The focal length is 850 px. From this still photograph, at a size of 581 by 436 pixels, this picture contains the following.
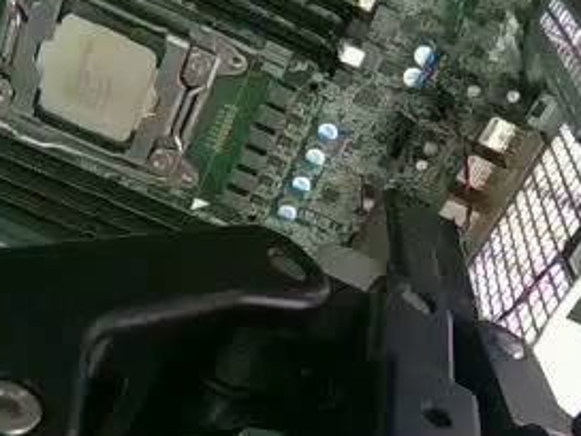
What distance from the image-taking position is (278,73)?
0.35m

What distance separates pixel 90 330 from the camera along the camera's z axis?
89 millimetres

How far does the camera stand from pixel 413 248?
0.14 meters

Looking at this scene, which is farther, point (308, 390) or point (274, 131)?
point (274, 131)

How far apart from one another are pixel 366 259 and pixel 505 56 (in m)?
0.22

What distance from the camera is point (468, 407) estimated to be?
9.9cm

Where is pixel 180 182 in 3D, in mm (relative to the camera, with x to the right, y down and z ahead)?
(-47, -15, 373)

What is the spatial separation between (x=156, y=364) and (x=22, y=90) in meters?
0.28

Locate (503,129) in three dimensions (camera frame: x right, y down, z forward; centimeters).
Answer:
(8.4, -3.5, 33.2)

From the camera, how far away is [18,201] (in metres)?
0.38

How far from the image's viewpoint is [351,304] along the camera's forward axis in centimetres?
12.5

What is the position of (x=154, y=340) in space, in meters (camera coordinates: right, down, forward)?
(-0.015, 0.014, 0.098)

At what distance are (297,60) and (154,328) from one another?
25.9cm

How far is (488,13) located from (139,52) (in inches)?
5.35

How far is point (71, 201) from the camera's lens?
15.01 inches

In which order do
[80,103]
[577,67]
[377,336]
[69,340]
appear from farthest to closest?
[80,103]
[577,67]
[377,336]
[69,340]

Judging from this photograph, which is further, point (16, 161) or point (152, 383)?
point (16, 161)

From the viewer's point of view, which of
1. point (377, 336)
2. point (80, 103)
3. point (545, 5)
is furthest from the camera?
point (80, 103)

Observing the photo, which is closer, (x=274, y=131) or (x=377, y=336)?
(x=377, y=336)

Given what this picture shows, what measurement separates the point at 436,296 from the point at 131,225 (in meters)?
0.27

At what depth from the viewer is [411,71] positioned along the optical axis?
1.089 feet

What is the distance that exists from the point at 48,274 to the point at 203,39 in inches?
10.22

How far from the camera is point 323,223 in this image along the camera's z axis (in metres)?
0.38
